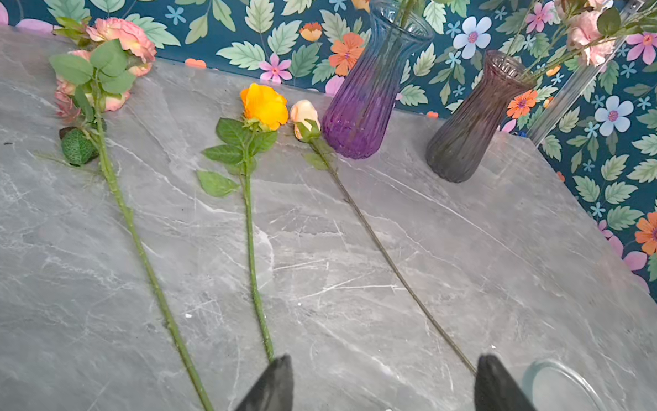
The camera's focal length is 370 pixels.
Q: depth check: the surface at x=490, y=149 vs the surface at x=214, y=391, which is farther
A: The surface at x=490, y=149.
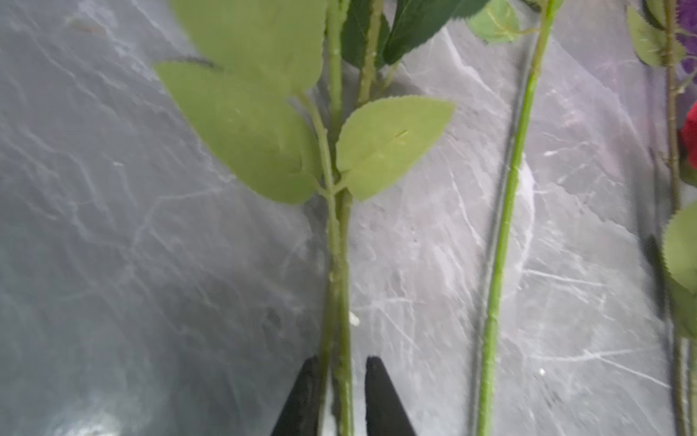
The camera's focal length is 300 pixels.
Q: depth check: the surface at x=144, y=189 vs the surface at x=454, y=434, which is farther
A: The surface at x=454, y=434.
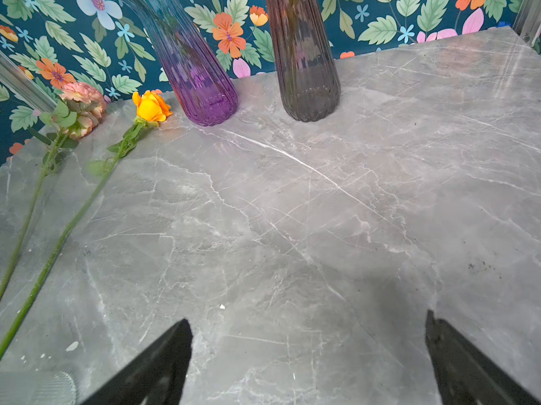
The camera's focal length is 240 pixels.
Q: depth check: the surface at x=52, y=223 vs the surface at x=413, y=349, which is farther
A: The surface at x=52, y=223.
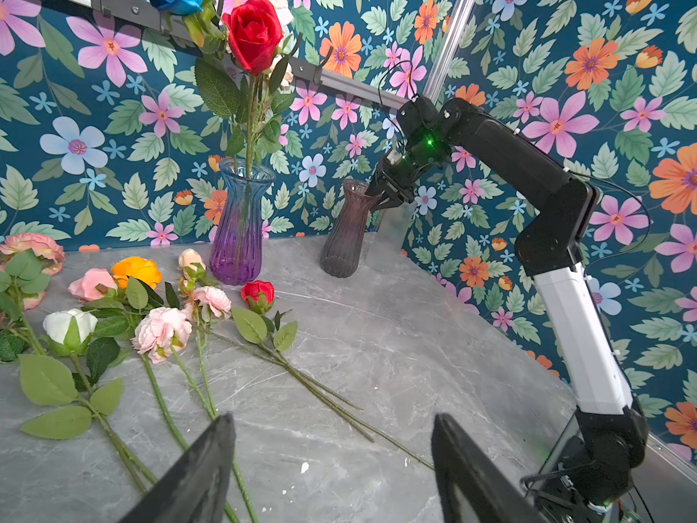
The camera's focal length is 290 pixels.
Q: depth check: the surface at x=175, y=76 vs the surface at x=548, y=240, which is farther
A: The surface at x=175, y=76.
